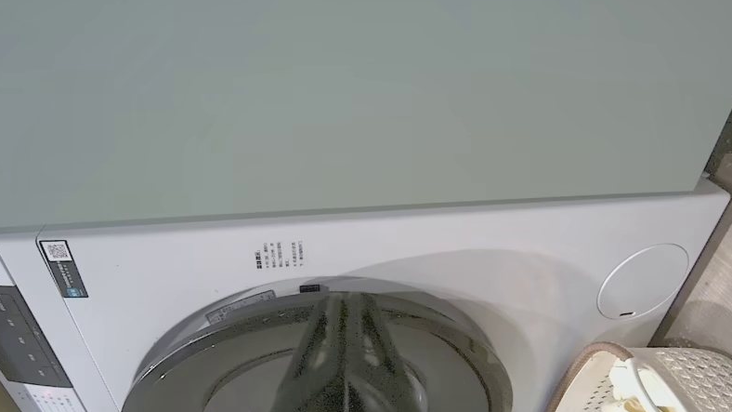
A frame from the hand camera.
Input: closer one? pixel <585, 58> / pixel <464, 299>
Output: pixel <585, 58>
Input: Is it pixel <128, 377> or pixel <667, 64> that's farther from the camera?
Output: pixel <128, 377>
Input: Next, the distance between pixel <361, 178> and pixel <203, 312>. Report lengths in inches. No need to be exact.
Output: 8 inches
Input: From the camera, how far is pixel <595, 157>, in inches? No need to be exact.
Output: 17 inches
